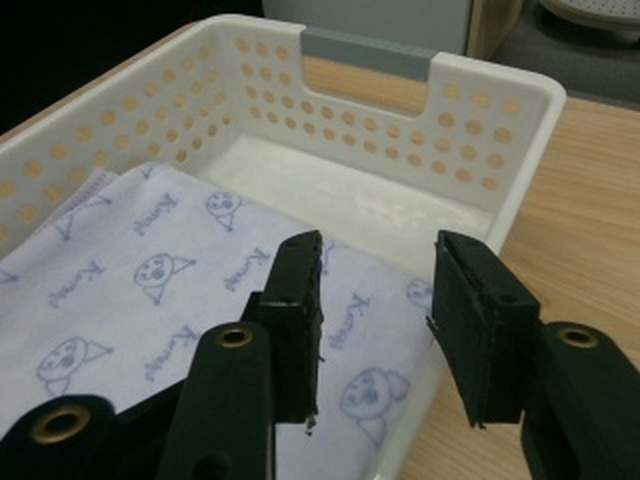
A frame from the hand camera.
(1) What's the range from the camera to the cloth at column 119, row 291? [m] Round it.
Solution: 0.20
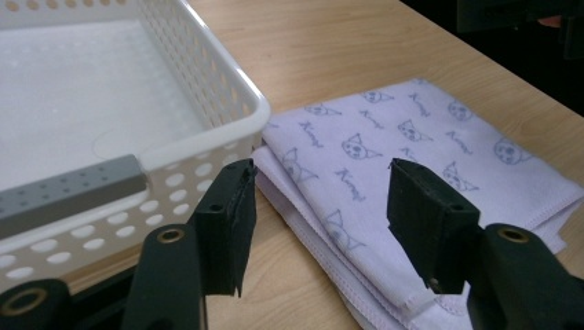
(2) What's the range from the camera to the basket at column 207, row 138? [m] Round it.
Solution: 0.13
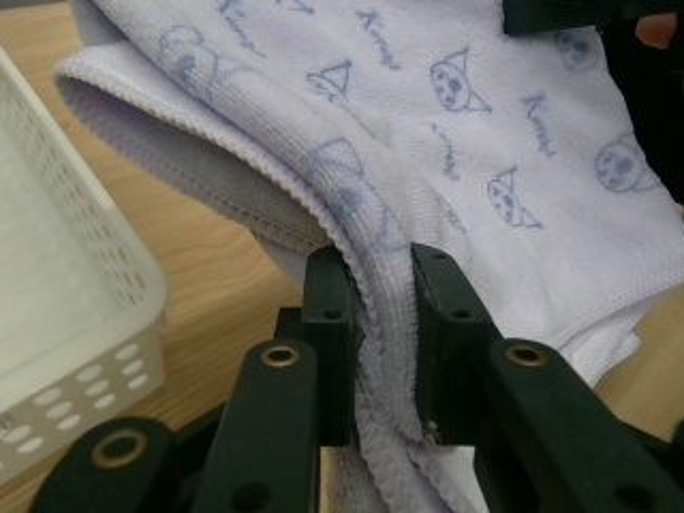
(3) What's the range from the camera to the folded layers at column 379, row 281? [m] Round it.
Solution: 0.09
